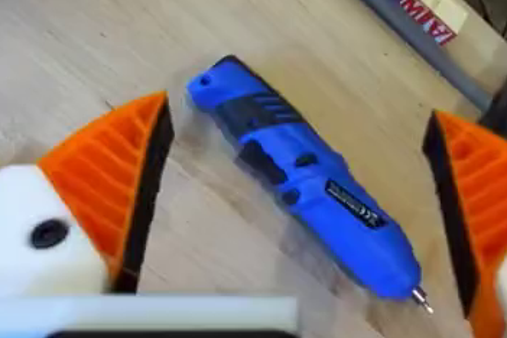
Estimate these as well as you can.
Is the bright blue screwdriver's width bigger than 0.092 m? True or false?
False.
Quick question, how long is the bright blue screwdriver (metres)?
0.229 m.
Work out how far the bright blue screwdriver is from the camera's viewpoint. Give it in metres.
0.341 m.
